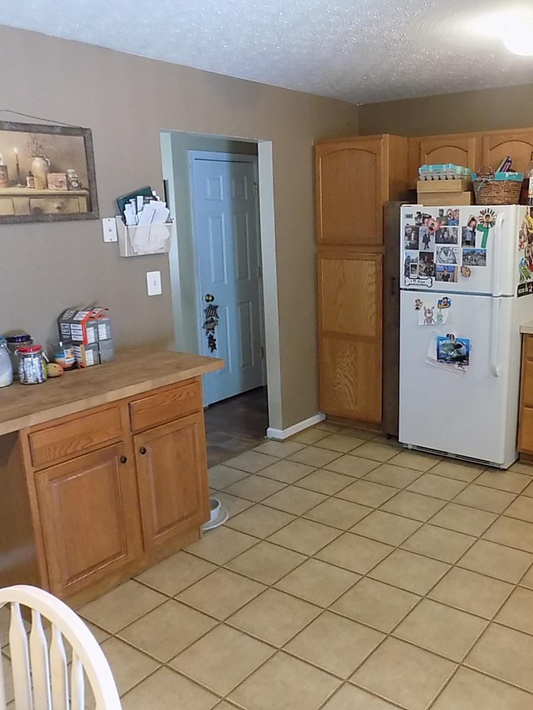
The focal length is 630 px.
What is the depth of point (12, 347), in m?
2.820
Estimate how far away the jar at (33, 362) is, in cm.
283.9
